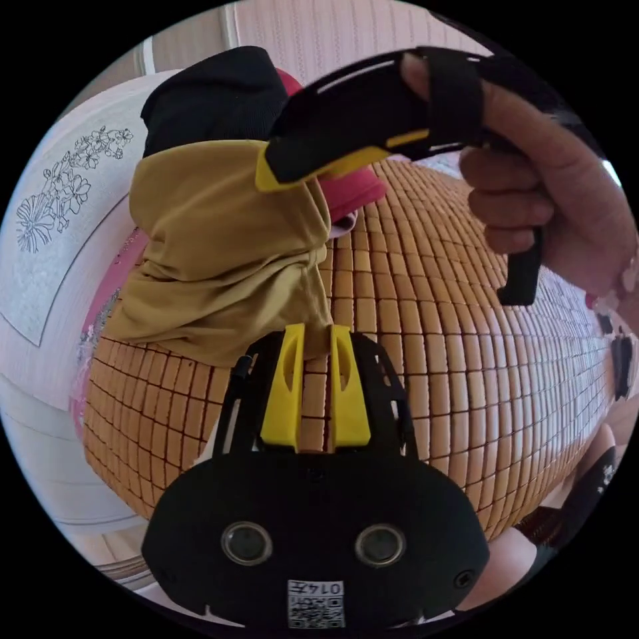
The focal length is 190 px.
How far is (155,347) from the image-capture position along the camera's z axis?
169 millimetres

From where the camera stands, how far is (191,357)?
160mm

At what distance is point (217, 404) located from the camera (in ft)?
0.50
